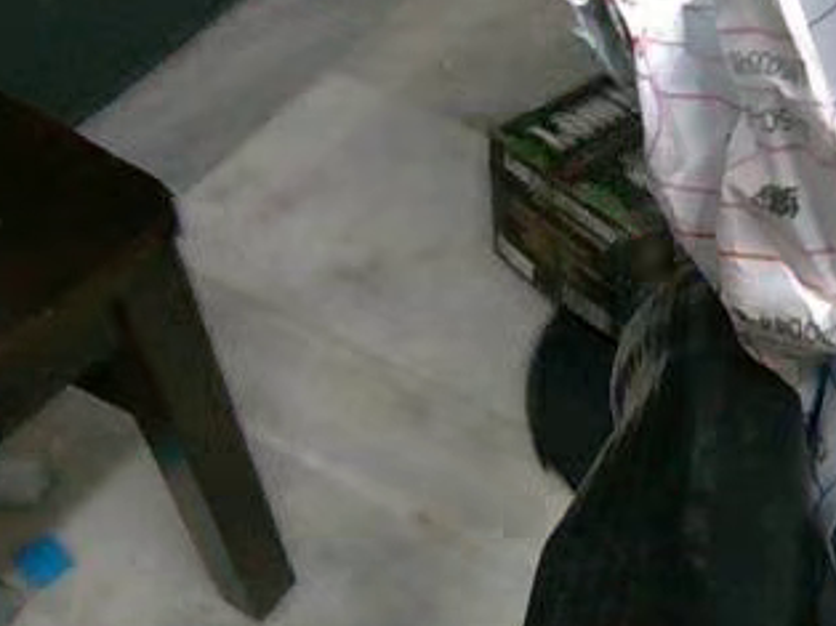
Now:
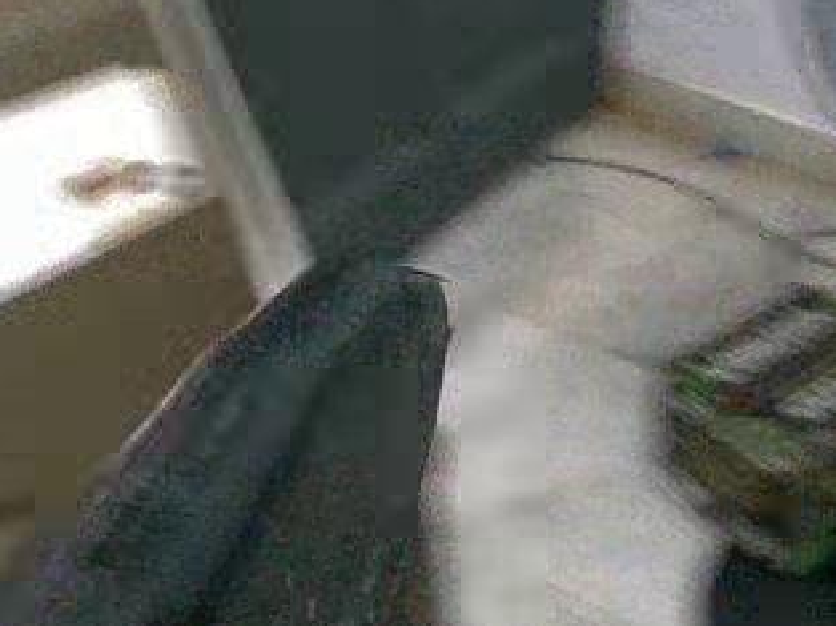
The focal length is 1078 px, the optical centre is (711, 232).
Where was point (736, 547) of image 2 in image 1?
[561, 319]
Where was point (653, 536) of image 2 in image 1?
[479, 308]
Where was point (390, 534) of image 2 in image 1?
on the gripper
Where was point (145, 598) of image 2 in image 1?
on the gripper
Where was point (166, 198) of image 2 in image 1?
out of view
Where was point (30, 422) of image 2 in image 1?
out of view
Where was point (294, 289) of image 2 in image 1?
on the gripper
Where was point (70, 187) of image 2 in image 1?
out of view
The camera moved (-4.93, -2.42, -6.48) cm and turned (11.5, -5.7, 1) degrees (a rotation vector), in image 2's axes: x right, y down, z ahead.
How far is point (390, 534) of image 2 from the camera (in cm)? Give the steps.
Match in image 1: it moves with the camera, so can't triangulate
Estimated depth ≈ 8.8 cm
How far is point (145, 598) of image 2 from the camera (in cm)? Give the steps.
Match in image 1: it moves with the camera, so can't triangulate
Estimated depth ≈ 5.7 cm
